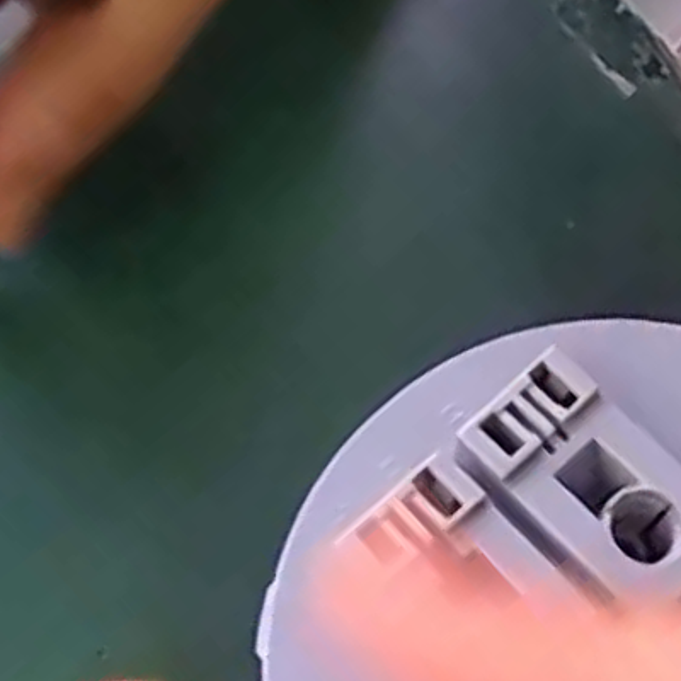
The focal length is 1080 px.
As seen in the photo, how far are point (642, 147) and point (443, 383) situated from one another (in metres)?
0.069

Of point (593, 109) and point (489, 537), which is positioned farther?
point (593, 109)

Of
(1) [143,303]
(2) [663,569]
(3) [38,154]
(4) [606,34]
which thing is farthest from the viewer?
(4) [606,34]

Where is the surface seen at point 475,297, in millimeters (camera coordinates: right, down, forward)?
(24, -8, 191)

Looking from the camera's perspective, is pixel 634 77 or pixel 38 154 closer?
pixel 38 154

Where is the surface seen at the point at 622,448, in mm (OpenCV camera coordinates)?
(41, 16, 156)

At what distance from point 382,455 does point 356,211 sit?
0.055 metres

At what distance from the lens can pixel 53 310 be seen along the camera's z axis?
0.193 m

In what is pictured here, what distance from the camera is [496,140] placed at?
0.206 metres

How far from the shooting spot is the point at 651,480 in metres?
0.153

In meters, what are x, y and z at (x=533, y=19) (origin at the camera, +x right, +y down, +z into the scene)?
(0.039, -0.065, 0.219)

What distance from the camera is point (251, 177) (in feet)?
0.683

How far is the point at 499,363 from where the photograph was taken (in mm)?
170

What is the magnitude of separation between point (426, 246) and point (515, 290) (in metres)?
0.018

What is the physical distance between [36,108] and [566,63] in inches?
4.05

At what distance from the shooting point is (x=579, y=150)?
205mm

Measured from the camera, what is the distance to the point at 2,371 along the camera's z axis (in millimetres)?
187

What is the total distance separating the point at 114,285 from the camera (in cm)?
19.5

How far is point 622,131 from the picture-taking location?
0.207m

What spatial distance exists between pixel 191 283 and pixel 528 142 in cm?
6.9

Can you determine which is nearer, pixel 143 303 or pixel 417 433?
pixel 417 433

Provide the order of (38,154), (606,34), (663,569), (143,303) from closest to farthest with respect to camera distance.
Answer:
(663,569)
(38,154)
(143,303)
(606,34)

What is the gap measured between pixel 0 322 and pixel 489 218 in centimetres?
9.0
